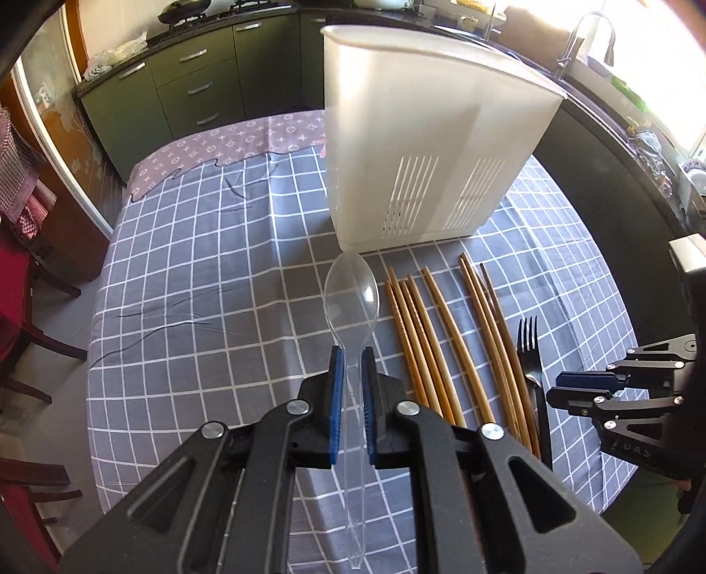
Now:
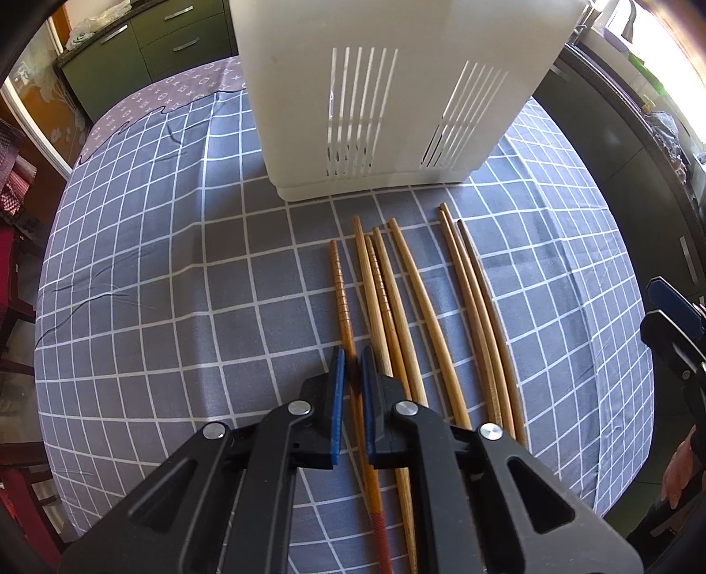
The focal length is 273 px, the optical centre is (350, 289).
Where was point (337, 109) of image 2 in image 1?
[397, 194]
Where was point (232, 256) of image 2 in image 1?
[309, 295]
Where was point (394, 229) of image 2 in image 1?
[426, 274]
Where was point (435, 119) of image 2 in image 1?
[456, 197]
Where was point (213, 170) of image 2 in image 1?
[281, 224]
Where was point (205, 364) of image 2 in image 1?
[292, 376]
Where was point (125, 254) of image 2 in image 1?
[203, 289]
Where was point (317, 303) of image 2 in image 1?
[377, 328]
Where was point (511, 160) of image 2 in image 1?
[508, 212]
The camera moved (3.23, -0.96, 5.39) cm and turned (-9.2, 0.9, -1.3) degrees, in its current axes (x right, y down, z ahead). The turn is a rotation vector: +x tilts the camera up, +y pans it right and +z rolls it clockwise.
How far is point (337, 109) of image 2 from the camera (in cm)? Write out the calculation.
In image 1: (397, 194)
Lens distortion: too large to triangulate
Depth ≈ 9.1 cm
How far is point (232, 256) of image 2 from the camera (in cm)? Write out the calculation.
In image 1: (309, 295)
Lens distortion: too large to triangulate
Depth ≈ 13.8 cm
